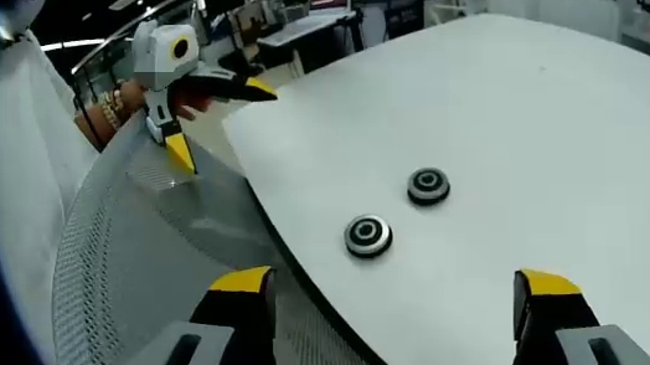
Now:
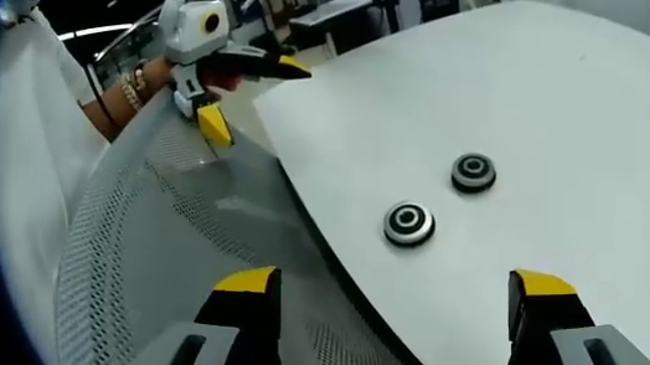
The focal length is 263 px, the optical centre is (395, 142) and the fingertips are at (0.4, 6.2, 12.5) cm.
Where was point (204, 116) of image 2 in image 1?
[170, 145]
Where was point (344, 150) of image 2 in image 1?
[307, 169]
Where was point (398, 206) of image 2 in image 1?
[357, 220]
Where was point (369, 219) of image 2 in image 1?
[330, 233]
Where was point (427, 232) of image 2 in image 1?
[385, 244]
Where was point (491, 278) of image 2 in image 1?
[453, 284]
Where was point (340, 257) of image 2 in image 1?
[307, 270]
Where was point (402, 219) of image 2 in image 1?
[361, 231]
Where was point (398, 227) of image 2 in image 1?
[358, 240]
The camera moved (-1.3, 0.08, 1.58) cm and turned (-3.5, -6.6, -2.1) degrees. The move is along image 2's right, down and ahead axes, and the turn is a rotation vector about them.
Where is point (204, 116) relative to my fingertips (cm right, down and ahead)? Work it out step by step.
Match in image 1: (170, 145)
Lens distortion: too large to triangulate
Estimated depth ≈ 18.5 cm
Right of the camera ≈ -16.8 cm
Down from the camera ≈ -2.3 cm
From the fingertips = (right, down, depth) - fingertips = (-16.8, -2.3, 18.5) - (0.4, 6.2, 12.5) = (-17.2, -8.5, 6.0) cm
Is that point where the fingertips would close? no
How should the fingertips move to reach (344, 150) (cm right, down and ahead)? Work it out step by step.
Match in image 1: (307, 169)
Lens distortion: small
With the camera's turn undone = (307, 169) rotated by (3.5, 6.6, 2.1) degrees = (339, 150)
Disparity in x = 339 - 344 = -5 px, too small to triangulate
Estimated depth ≈ 33.2 cm
Right of the camera ≈ -6.6 cm
Down from the camera ≈ 1.1 cm
From the fingertips = (right, down, depth) - fingertips = (-6.6, 1.1, 33.2) - (0.4, 6.2, 12.5) = (-7.0, -5.1, 20.7) cm
Is that point where the fingertips would close? no
